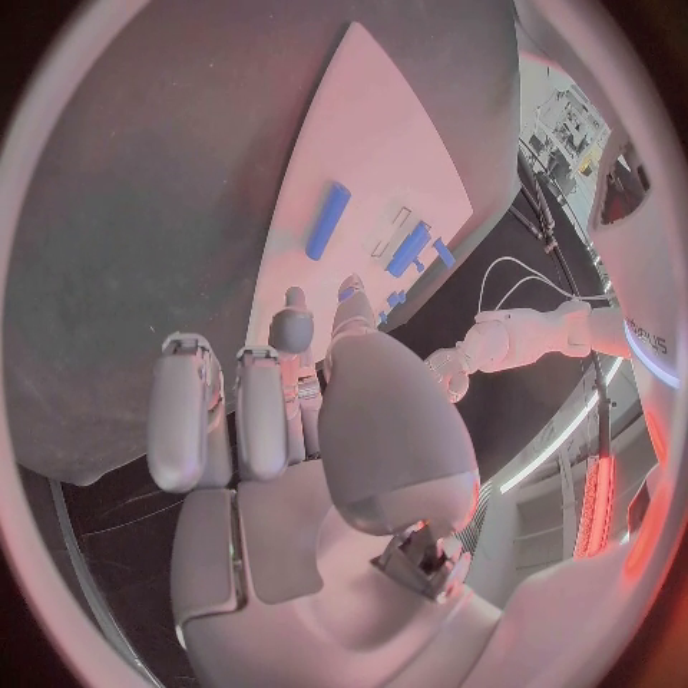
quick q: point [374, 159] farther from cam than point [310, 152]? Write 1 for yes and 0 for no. 1
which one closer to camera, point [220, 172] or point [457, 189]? point [220, 172]
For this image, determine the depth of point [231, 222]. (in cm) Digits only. 10.0
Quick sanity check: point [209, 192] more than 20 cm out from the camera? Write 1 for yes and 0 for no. 0
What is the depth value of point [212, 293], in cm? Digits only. 12.9
